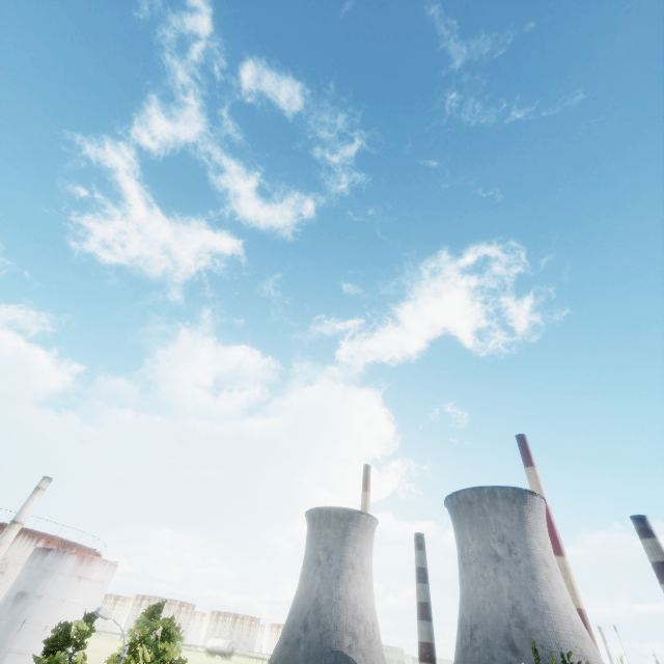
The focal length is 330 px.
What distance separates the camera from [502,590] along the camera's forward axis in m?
68.3

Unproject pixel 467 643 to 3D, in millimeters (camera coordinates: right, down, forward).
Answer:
(27221, 62682, 66750)

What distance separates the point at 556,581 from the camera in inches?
2741

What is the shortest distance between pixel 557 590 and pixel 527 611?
9197 millimetres

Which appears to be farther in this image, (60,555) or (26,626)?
(60,555)

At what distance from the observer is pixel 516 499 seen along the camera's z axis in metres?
79.1

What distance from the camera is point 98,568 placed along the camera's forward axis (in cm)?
5328

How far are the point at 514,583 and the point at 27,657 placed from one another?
8221 centimetres

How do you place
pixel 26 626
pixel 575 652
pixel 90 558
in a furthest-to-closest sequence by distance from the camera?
pixel 575 652, pixel 90 558, pixel 26 626

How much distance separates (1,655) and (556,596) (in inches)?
3640

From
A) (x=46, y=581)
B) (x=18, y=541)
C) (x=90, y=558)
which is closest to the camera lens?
(x=46, y=581)

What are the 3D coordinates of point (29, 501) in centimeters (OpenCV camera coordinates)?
(-4592, 2575, 5041)

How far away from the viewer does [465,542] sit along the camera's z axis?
79688mm

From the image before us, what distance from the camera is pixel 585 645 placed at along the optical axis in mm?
61562

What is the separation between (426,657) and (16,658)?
3154 inches

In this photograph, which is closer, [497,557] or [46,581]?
[46,581]

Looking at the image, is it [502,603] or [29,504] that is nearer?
[29,504]

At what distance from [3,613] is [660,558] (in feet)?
368

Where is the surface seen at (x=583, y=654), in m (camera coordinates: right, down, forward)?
(45.37, 58.10, 59.88)

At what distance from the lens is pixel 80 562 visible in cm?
5184

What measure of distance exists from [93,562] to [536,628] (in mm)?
79154

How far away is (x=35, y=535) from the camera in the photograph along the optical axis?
7475cm

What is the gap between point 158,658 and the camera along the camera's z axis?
20.4 meters
